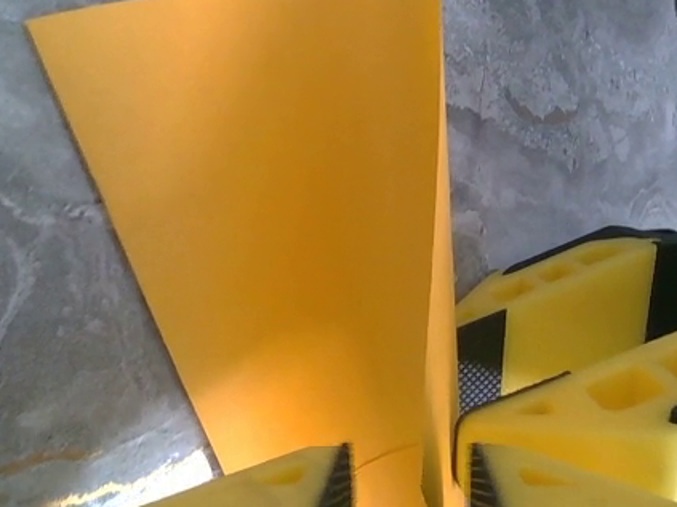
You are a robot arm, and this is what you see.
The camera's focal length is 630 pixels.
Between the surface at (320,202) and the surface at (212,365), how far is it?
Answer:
As the crow flies, the surface at (212,365) to the surface at (320,202) is 4 cm.
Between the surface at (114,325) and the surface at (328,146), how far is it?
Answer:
As the crow flies, the surface at (328,146) to the surface at (114,325) is 5 cm.
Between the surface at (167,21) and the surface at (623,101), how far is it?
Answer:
As the crow flies, the surface at (623,101) to the surface at (167,21) is 17 cm.
